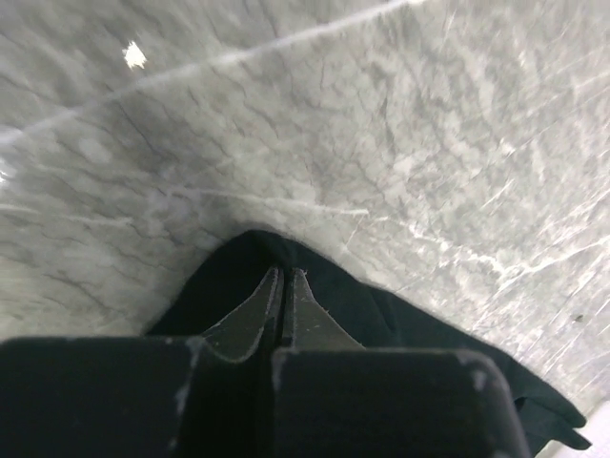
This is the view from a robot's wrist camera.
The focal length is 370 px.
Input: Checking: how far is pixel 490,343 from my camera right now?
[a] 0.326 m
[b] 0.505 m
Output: a
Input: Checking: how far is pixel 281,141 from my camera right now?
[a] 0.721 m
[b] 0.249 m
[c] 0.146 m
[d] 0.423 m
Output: c
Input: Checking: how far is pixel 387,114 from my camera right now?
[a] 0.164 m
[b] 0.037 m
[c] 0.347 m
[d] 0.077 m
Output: a
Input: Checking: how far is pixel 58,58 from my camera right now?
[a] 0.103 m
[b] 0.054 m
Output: a
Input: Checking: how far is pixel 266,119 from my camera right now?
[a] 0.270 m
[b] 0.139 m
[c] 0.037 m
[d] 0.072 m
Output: b
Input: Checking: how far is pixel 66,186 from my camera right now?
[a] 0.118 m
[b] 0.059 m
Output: a
